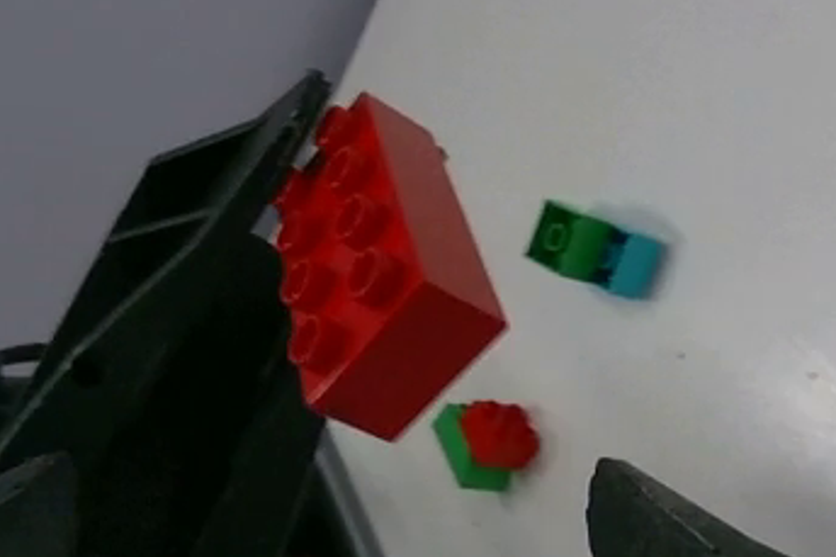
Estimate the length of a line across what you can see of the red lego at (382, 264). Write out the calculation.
Real size ≈ 3.4 cm
Endpoints: (284, 301), (469, 233)
Size in the image = √((469 − 284)² + (301 − 233)²) = 197 px
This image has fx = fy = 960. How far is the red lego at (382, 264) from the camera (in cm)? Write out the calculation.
Depth = focal length × real size / size in the image = 960 × 3.4 / 197 = 16.6 cm
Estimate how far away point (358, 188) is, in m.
0.175
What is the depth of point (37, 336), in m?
0.889
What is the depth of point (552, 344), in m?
0.518
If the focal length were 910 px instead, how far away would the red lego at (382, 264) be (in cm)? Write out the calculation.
Depth = focal length × real size / size in the image = 910 × 3.4 / 197 = 15.7 cm
